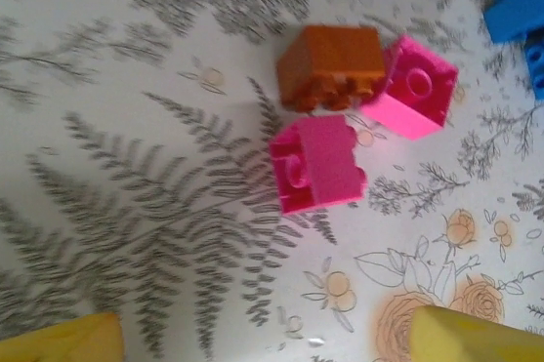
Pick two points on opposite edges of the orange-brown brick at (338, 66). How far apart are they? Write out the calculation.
Physical size ≈ 4.4 cm
Edges: (276, 69), (385, 65)
Apparent size = √((385 − 276)² + (69 − 65)²) = 109 px
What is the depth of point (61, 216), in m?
0.131
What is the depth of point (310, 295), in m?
0.154
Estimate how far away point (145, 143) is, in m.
0.143
